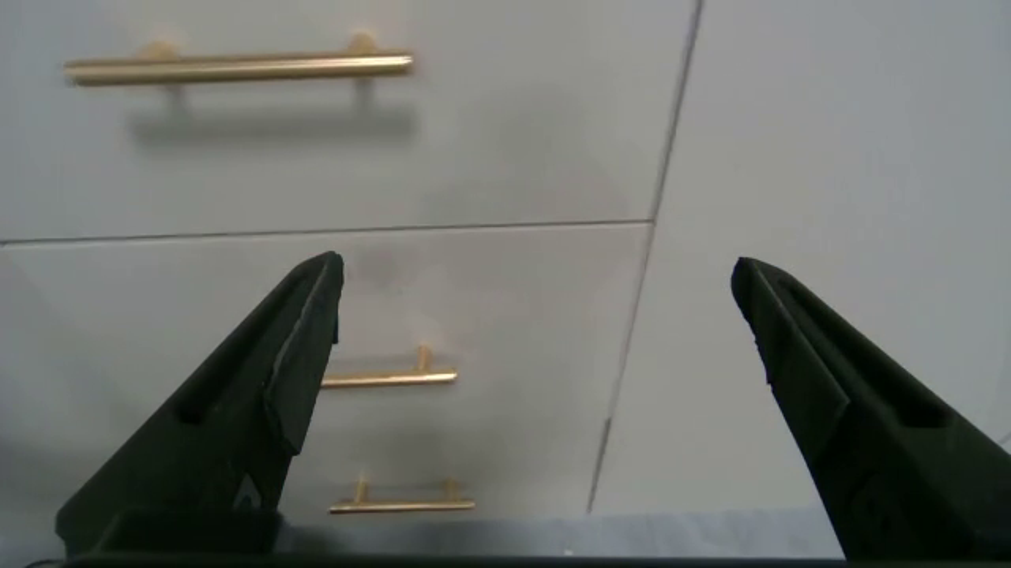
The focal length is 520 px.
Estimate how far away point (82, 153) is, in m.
0.264
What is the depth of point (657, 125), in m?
0.282
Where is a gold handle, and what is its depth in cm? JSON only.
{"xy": [237, 70], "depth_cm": 21.8}
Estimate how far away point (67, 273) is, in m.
0.316
